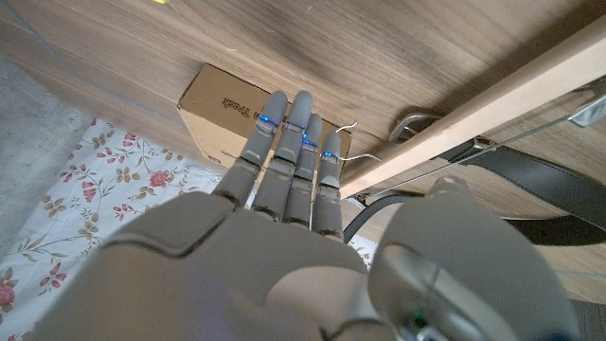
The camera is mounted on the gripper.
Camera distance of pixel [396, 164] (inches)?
9.6

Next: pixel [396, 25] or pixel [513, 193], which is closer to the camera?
pixel [396, 25]

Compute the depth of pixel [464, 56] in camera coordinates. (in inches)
6.1

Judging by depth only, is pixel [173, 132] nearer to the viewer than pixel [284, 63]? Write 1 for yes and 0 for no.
0

